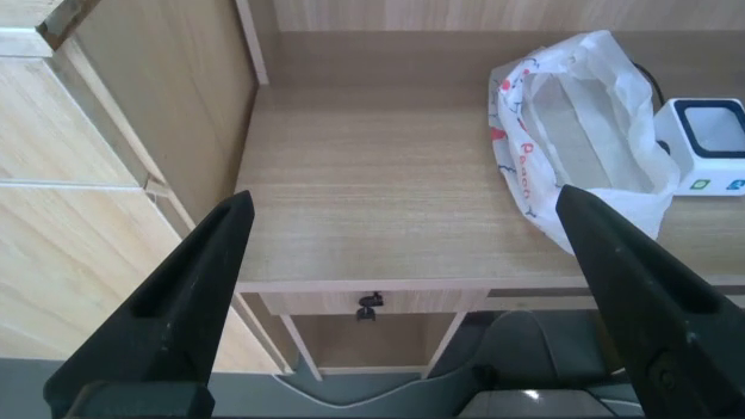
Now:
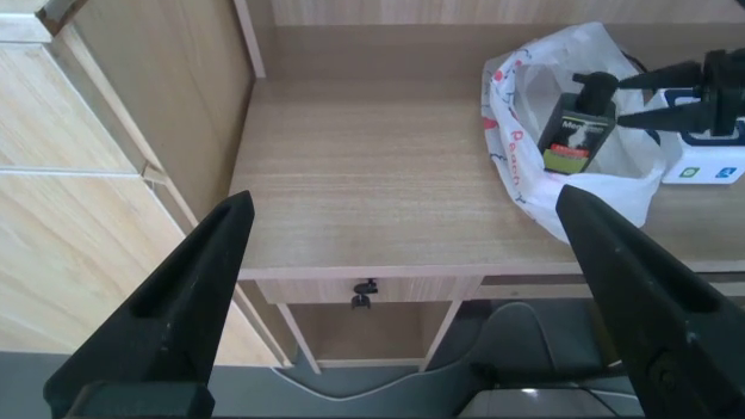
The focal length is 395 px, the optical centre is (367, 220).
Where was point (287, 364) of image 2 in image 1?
[288, 371]
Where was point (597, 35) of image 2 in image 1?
[606, 43]
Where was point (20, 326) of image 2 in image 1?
[19, 333]
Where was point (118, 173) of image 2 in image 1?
[120, 186]
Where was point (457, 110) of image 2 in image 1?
[463, 119]
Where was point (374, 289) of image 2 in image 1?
[380, 302]
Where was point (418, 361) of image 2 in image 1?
[421, 368]
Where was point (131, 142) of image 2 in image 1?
[133, 155]
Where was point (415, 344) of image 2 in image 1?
[418, 352]
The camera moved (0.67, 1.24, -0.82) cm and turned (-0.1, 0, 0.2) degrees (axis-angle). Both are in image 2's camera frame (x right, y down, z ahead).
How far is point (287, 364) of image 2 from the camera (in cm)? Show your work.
Match in image 1: (288, 371)
Lens distortion: small
Corrected for the turn = (288, 371) rotated by (0.1, 0, -0.2) degrees = (289, 370)
Disparity in y = 370 − 364 = 6 px, too small to triangulate
Estimated depth ≈ 97.7 cm
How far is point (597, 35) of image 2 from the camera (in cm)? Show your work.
Match in image 1: (606, 43)
Lens distortion: small
Corrected for the turn = (606, 43) rotated by (0.1, 0, -0.2) degrees = (606, 41)
Disparity in x = 606 − 597 = 9 px, too small to triangulate
Estimated depth ≈ 55.2 cm
